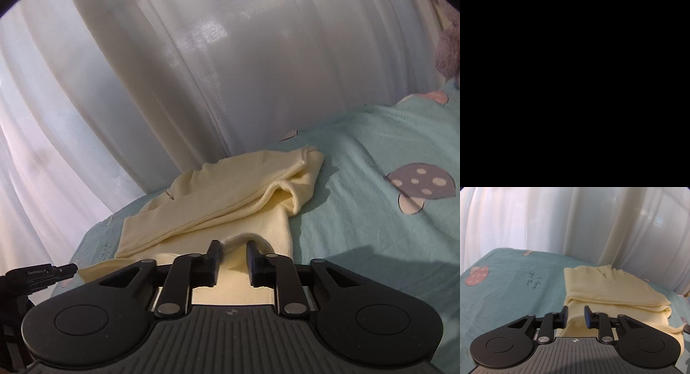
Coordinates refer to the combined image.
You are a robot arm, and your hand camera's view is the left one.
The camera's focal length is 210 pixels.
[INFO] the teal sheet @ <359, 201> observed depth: 222mm
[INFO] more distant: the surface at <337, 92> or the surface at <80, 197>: The surface at <80, 197>
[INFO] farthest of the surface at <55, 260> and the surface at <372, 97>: The surface at <55, 260>
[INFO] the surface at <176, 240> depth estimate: 359mm
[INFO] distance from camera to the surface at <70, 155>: 590mm
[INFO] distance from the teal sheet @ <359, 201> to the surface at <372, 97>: 408mm
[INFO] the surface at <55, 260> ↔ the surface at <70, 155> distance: 427mm
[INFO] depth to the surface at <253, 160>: 422mm
